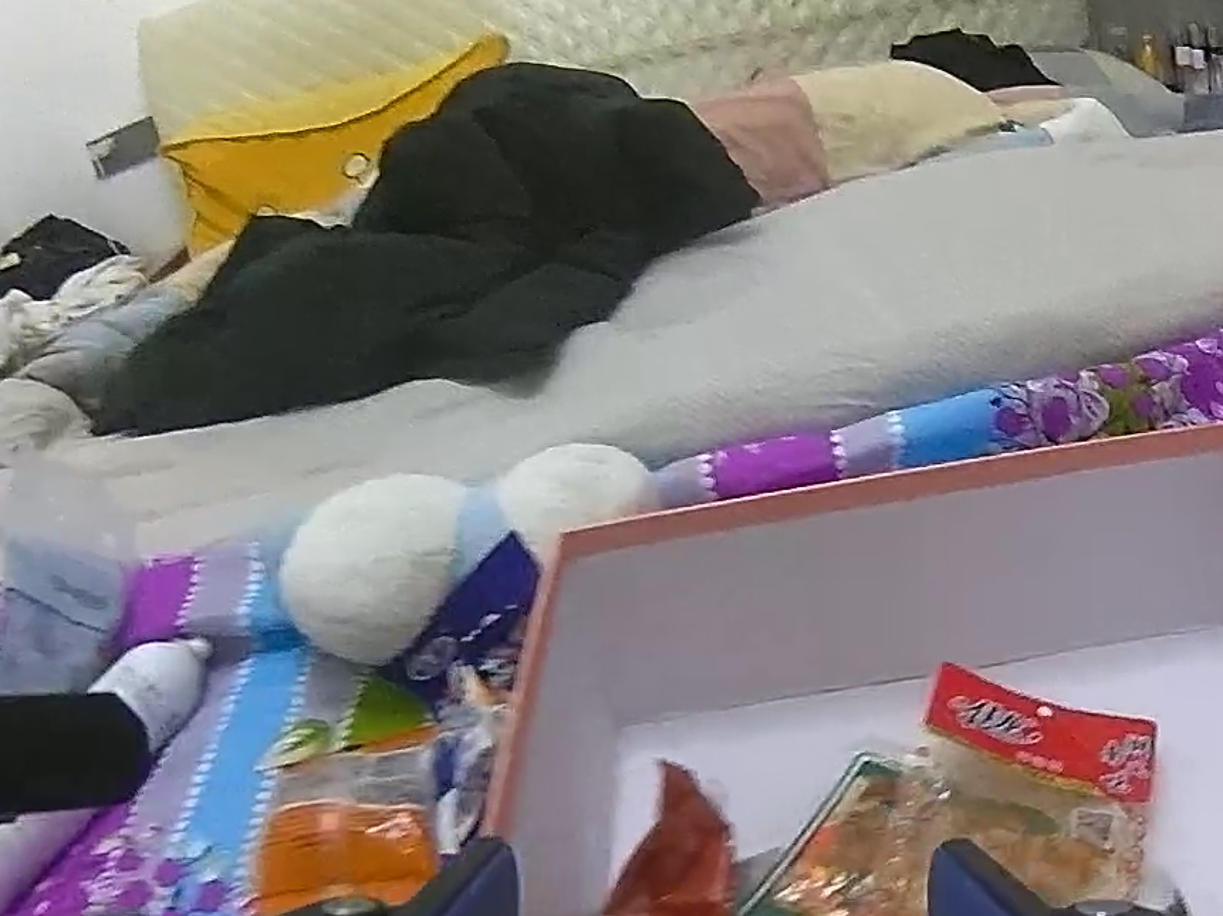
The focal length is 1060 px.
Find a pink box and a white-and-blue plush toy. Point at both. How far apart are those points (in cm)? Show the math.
Pink box: pixel (1191, 580), depth ≈ 48.7 cm
White-and-blue plush toy: pixel (378, 554), depth ≈ 54.9 cm
Offset in the image plane ≈ 41.7 cm
Depth offset = 54.9 − 48.7 = 6.2 cm
Straight-line distance = √(offset in the image plane² + depth offset²) = √(41.7² + 6.2²) = 42.2 cm
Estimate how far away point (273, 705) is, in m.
0.605
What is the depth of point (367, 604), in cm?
54.5
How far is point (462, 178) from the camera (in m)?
0.933
